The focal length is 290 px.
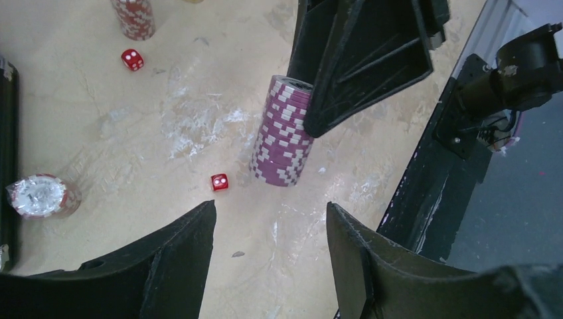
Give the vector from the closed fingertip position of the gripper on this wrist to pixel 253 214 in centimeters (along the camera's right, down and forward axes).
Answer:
(-3.1, 3.8, 19.3)

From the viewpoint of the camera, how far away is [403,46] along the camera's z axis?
0.16 meters

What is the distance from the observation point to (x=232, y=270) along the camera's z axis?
0.32 m

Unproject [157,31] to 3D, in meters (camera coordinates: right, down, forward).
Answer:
(-0.161, -0.163, 0.354)

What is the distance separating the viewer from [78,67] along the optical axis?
1.041 feet

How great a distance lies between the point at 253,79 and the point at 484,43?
46.3 centimetres

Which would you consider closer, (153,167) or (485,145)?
(153,167)

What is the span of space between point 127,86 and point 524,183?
62.1 cm

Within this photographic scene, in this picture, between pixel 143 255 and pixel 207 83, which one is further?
pixel 207 83

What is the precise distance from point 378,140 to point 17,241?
43.3 centimetres

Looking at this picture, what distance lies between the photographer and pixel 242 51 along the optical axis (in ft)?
1.26

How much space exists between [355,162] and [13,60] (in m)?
0.41

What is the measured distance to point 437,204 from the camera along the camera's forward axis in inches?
16.37

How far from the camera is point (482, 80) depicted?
1.401 ft

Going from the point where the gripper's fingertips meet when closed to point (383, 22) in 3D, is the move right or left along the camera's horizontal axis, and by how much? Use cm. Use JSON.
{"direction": "right", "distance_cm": 6.3}

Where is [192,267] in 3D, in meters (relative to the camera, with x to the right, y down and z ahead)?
(-0.036, 0.040, 0.108)

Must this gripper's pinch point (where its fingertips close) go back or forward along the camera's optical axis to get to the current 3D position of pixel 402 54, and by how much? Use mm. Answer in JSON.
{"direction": "forward", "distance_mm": 19}

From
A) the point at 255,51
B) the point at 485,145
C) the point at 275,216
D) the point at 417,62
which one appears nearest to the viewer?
the point at 417,62

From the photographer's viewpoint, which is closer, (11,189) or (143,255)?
(143,255)

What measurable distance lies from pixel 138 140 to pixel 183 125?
5.2 centimetres

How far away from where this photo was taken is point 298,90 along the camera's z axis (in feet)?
0.58

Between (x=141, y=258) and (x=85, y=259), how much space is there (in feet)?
0.88

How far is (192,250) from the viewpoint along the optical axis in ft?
0.36

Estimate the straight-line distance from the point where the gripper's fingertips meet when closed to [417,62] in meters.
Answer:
0.12

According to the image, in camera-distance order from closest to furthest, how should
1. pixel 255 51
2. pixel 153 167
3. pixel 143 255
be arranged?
1. pixel 143 255
2. pixel 153 167
3. pixel 255 51

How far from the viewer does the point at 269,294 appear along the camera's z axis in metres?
0.33

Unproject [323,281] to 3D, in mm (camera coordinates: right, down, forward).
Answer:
(46, 147, 349)
